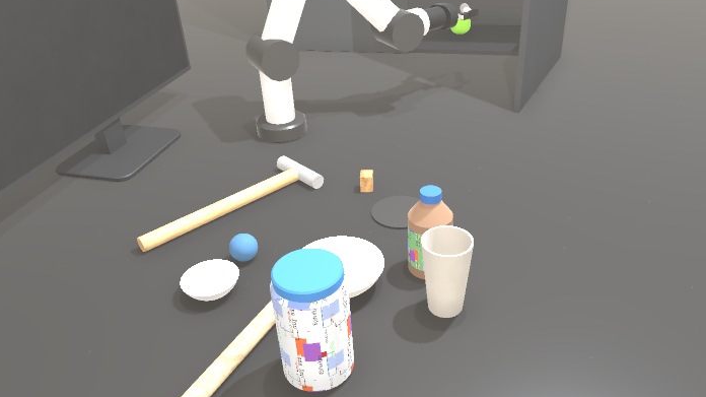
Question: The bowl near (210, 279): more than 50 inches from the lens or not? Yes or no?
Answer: No

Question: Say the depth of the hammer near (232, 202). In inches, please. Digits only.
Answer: 40.3

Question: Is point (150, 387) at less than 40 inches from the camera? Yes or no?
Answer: Yes

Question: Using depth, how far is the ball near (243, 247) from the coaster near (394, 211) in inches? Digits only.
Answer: 10.3

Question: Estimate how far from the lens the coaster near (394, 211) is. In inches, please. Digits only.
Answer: 39.3

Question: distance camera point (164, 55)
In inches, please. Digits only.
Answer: 53.2

